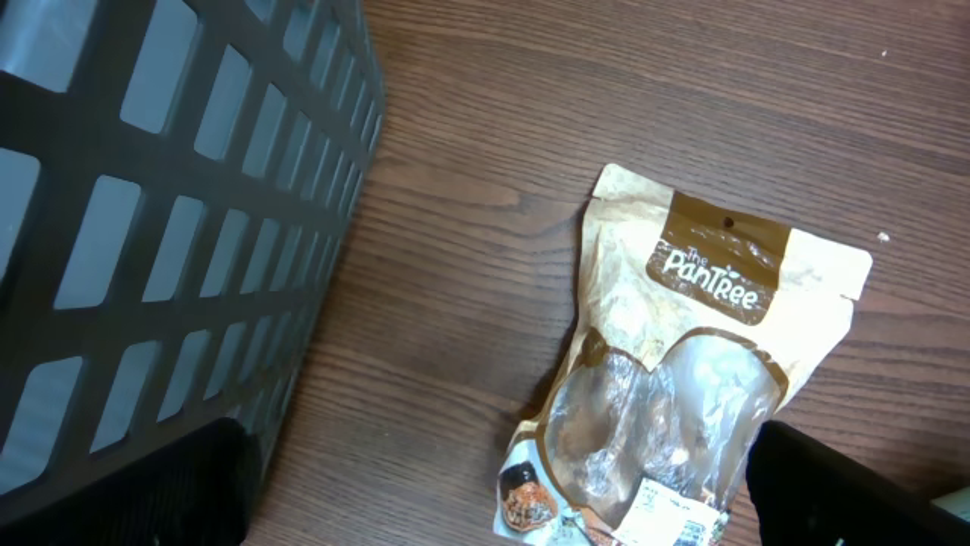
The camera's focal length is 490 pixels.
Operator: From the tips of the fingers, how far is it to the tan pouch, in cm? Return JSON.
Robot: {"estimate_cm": 22.5}
